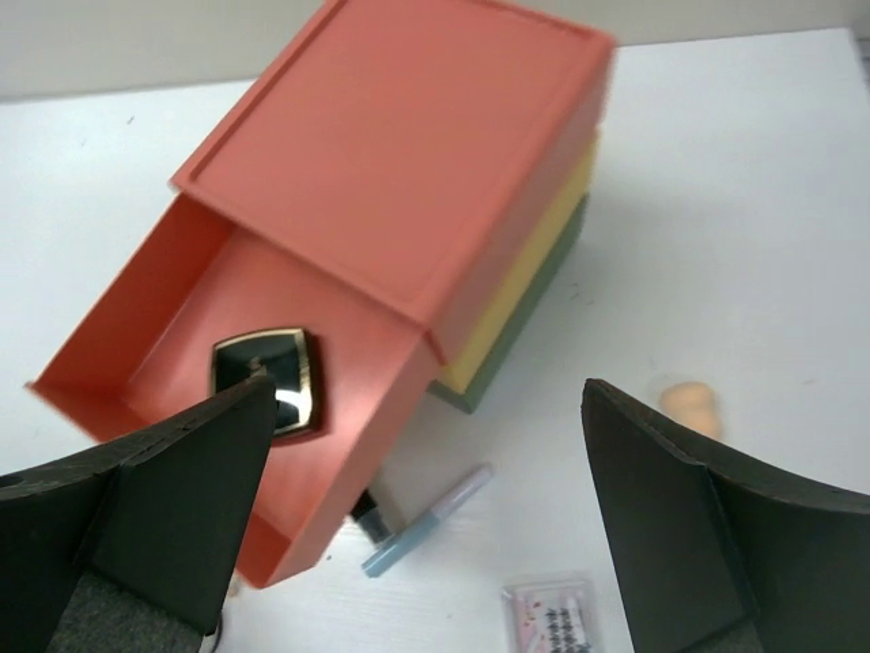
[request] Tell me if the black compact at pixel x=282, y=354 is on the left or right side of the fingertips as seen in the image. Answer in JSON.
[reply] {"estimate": "left"}
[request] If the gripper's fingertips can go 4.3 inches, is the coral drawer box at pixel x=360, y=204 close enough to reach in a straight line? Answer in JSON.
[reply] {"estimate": false}
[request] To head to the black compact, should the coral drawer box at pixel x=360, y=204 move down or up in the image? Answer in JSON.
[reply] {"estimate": "down"}
